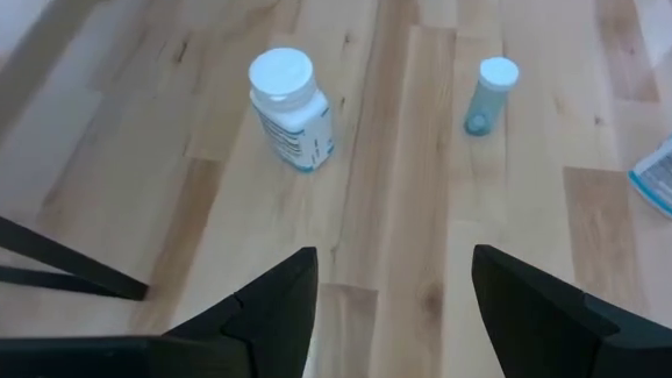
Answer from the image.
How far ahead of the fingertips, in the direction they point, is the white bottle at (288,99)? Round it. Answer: Roughly 5 inches.
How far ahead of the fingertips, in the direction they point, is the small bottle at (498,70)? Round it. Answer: Roughly 7 inches.
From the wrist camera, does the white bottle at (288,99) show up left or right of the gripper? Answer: Left, that's it.
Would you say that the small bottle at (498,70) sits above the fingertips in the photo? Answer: Yes.
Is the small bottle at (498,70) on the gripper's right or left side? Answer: I'd say right.
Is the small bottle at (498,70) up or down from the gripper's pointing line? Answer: Move the gripper up.
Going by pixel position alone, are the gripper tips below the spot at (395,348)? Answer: No.
